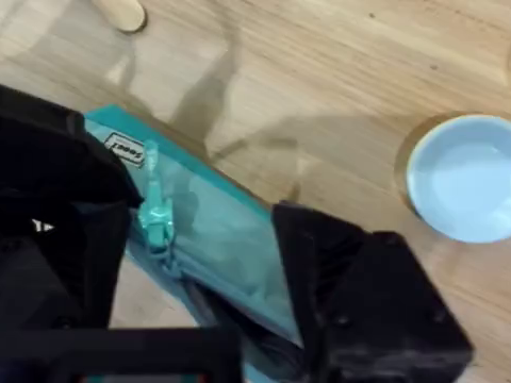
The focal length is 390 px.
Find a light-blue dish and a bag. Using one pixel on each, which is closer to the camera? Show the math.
Light-blue dish: at (477, 175), depth: about 25.0 cm
Bag: at (225, 245), depth: about 21.7 cm
Comparison: 21.7 < 25.0
Closer: bag
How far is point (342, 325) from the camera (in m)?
0.11
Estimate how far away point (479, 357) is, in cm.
26.4
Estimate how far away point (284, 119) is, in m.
0.28
